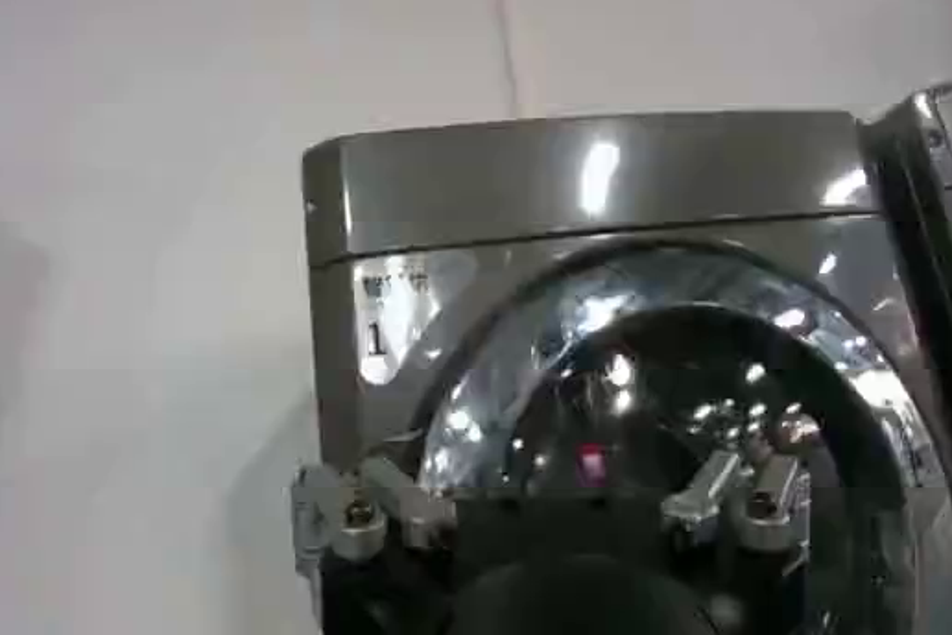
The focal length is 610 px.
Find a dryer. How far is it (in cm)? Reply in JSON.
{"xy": [637, 440], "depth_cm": 60.0}
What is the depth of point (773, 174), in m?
0.695
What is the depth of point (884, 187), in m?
0.800
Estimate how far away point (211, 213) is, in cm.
127.9
